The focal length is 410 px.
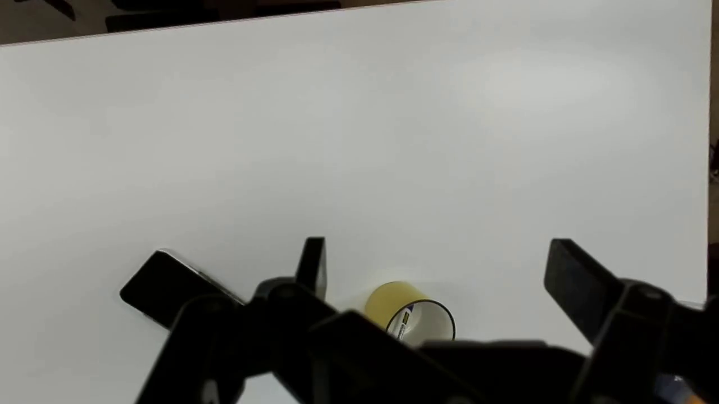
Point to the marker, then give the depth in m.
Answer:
[402, 322], 0.511 m

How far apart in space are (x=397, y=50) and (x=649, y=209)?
519 millimetres

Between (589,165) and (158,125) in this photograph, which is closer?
(158,125)

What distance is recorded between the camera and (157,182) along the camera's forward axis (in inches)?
18.06

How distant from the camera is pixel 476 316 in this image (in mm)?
622

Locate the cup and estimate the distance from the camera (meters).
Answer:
[387,303], 0.512 meters

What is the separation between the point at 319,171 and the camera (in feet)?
1.68

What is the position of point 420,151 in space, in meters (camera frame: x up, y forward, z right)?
(0.070, 0.551, 0.078)

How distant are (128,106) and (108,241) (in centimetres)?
14.9

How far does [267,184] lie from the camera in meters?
0.50

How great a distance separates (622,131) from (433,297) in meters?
0.40

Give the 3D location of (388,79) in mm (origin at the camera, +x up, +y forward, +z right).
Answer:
(159, 522, 34)

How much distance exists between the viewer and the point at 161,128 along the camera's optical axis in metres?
0.45

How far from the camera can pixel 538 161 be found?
61.3 centimetres

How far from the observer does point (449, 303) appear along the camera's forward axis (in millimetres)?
604

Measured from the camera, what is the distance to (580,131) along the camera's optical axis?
2.062 ft

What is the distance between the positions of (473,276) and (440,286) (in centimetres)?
5.6

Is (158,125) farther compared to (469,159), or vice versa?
(469,159)

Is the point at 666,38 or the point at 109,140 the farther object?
the point at 666,38
